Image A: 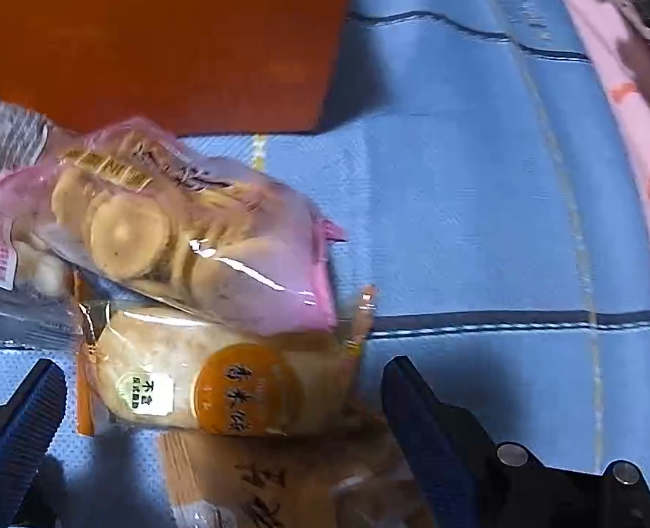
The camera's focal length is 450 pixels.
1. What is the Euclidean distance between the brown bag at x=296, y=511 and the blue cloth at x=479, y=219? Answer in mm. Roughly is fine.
135 mm
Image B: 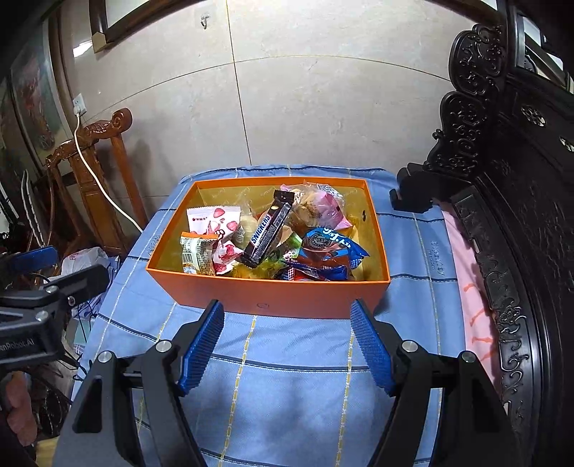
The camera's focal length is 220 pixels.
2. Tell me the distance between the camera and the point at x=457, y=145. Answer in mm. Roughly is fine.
325 mm
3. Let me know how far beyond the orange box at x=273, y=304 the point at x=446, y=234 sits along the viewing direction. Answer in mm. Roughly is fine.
110 mm
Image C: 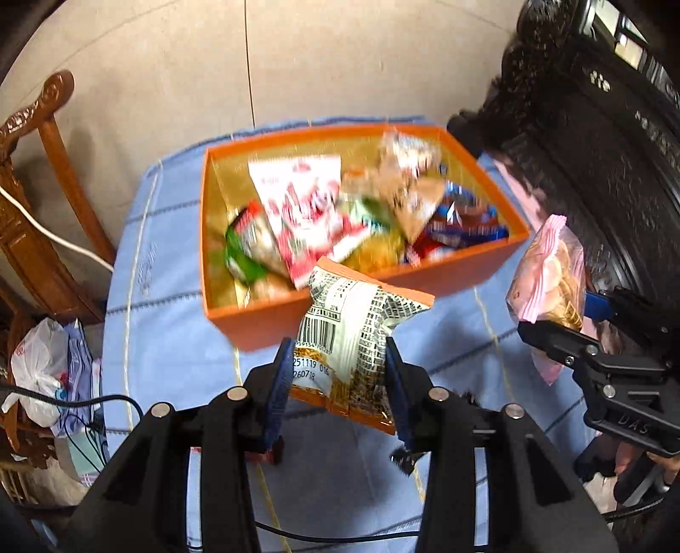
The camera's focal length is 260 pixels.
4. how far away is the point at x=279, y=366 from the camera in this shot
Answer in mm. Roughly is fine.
93 mm
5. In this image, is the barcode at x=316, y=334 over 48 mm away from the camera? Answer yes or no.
yes
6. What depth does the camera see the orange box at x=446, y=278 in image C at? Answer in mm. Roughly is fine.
251 mm
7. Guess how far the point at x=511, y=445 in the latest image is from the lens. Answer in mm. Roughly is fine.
49 mm
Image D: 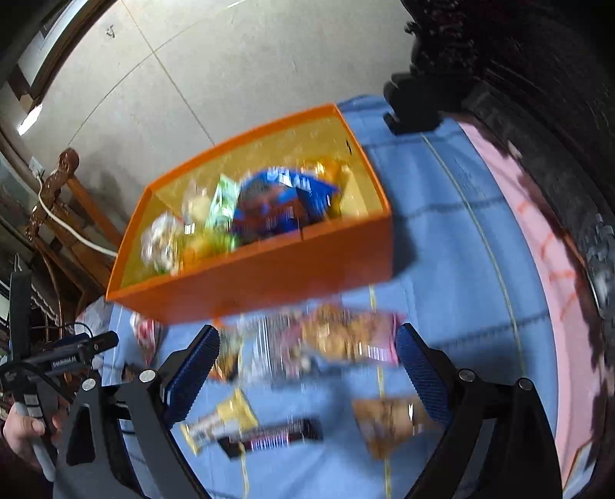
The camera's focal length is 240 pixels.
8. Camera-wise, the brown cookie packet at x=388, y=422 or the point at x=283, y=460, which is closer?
the brown cookie packet at x=388, y=422
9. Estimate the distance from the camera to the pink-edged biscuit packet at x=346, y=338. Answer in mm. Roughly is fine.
184 mm
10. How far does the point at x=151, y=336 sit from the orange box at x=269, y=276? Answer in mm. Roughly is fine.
231 mm
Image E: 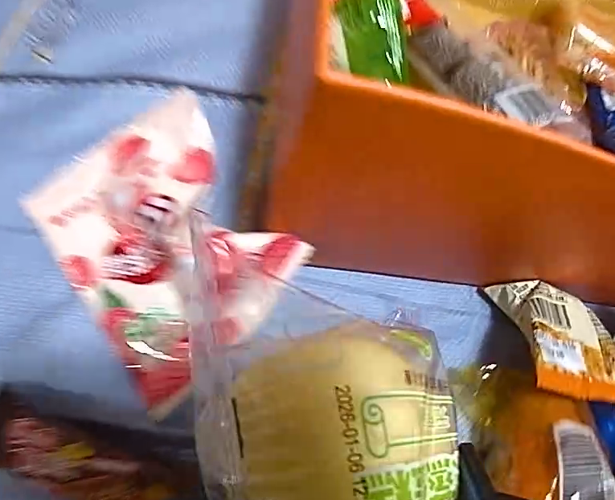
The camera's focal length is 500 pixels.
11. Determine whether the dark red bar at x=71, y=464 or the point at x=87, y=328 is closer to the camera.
the dark red bar at x=71, y=464
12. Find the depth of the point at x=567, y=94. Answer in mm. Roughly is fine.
245 mm
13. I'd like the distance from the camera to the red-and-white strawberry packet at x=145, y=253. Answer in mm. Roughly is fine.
183 mm
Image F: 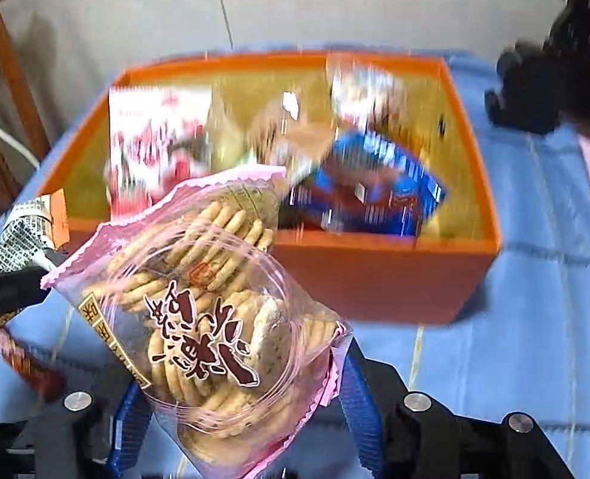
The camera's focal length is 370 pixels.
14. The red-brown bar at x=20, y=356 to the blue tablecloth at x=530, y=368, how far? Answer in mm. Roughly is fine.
456 mm
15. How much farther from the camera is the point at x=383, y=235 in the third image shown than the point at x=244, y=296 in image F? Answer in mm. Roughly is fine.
148 mm
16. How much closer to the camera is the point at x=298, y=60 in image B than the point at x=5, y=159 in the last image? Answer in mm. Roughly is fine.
234 mm
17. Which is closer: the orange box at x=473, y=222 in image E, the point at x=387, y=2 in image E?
the orange box at x=473, y=222 in image E
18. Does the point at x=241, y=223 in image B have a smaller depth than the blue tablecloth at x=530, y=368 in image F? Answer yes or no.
no
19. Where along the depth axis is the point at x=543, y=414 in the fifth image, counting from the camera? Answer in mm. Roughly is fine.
156 mm
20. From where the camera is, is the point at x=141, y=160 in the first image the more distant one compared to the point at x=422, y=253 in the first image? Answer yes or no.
no
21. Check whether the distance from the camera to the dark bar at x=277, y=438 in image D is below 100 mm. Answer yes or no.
no
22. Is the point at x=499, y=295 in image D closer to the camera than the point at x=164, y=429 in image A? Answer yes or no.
no
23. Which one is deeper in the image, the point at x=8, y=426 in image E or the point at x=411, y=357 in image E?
the point at x=8, y=426 in image E
